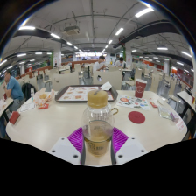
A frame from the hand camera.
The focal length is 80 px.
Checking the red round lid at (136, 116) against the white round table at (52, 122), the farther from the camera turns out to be the red round lid.
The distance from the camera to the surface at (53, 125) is 26.6 centimeters.
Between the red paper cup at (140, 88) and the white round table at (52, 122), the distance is 55.1 centimeters.
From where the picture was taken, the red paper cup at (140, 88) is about 46.5 centimeters away.
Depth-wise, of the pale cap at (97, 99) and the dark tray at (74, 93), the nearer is the pale cap.
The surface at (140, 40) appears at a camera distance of 389.7 centimeters.
